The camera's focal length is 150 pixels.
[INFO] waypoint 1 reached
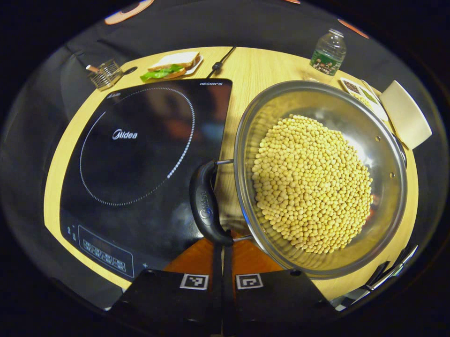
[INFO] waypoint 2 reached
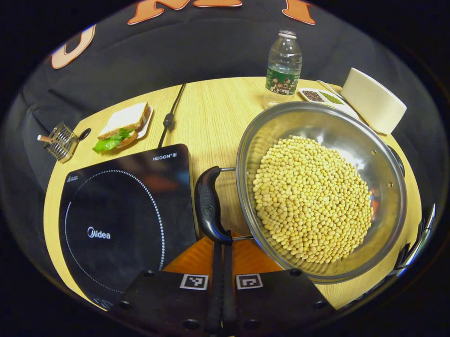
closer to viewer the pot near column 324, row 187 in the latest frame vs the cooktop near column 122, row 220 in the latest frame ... the cooktop
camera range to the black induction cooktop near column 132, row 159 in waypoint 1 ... 14.5 cm
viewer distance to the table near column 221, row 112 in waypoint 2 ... 26.9 cm
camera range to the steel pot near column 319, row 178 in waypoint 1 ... 16.3 cm
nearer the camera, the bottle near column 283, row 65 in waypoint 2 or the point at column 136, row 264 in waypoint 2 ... the point at column 136, row 264 in waypoint 2
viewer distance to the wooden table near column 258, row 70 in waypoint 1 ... 25.2 cm
